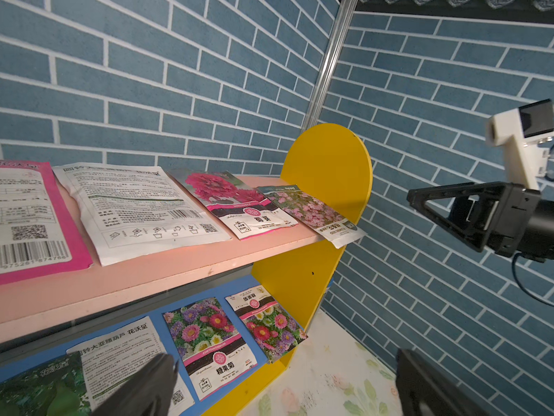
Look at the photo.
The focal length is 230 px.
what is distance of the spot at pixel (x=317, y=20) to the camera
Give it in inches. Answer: 26.5 inches
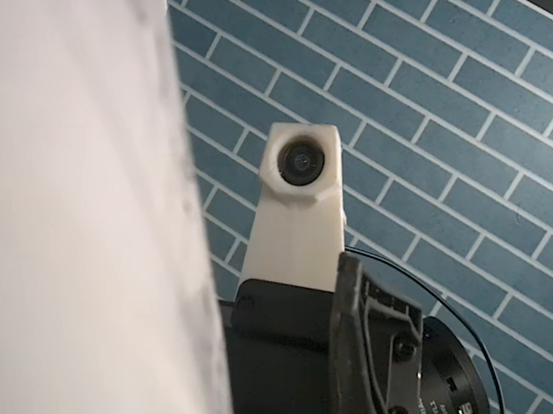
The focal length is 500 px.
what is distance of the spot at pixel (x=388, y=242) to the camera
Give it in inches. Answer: 26.1 inches
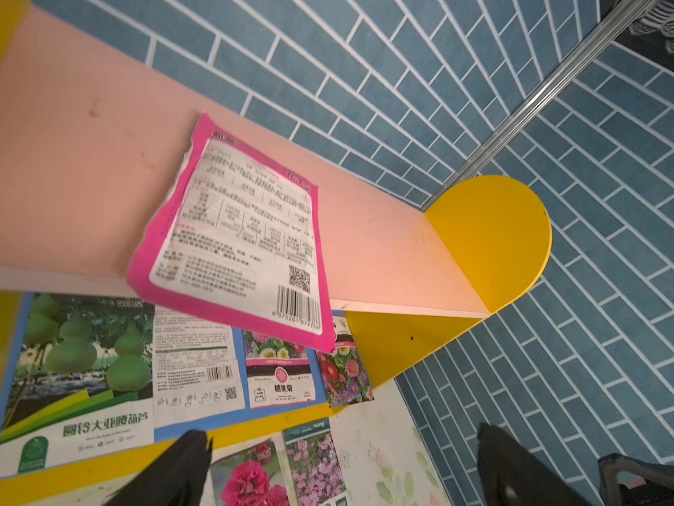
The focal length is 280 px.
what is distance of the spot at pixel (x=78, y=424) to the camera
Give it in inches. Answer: 10.7 inches
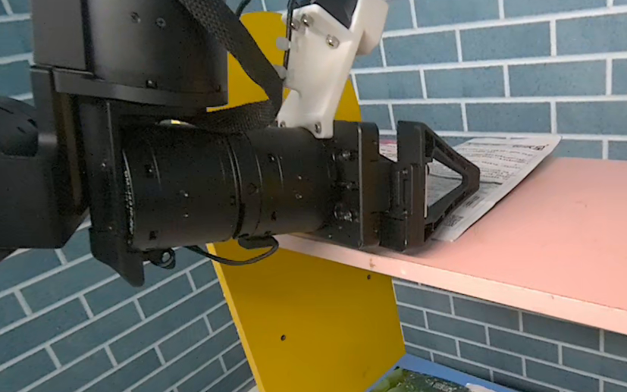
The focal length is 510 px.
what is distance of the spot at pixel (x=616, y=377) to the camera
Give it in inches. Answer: 24.2 inches
